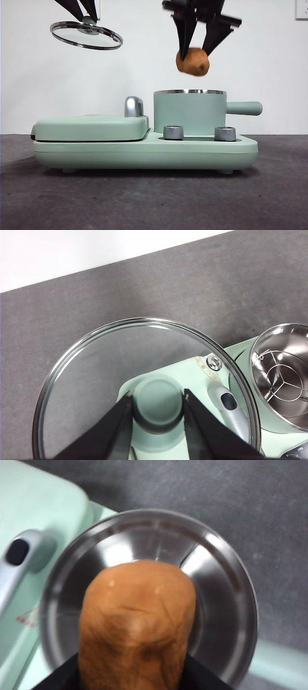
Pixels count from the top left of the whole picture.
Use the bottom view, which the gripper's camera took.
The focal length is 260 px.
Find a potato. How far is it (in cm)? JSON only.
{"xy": [137, 645], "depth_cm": 9.0}
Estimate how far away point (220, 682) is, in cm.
9.0
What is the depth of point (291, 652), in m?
0.203
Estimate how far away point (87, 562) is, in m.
0.190
